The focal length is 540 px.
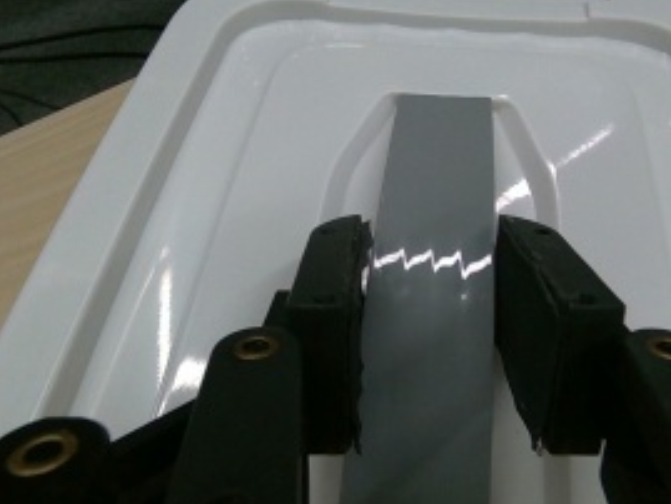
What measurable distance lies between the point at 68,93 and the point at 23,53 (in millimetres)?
213

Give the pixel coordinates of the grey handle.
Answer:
[435, 188]

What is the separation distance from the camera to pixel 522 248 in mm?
91

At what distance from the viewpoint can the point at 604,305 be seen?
7.2 cm

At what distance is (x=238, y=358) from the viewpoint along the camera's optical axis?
0.071 metres

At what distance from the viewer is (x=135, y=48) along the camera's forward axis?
54.29 inches

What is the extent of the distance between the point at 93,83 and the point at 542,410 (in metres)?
1.447

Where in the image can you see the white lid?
(230, 98)

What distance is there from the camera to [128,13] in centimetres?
145.2

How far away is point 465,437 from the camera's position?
0.089 meters

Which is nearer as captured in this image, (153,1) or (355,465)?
(355,465)

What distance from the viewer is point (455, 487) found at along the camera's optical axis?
3.36 inches

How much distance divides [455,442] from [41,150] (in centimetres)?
31.8

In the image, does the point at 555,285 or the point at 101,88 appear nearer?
the point at 555,285

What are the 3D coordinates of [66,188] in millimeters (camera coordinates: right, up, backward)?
(-148, 35, -312)

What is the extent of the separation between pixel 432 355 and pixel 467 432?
0.014m

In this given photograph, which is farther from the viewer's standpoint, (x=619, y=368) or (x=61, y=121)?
(x=61, y=121)

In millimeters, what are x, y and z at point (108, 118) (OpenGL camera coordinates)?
(-136, 81, -338)

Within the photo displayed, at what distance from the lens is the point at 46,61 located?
54.38 inches
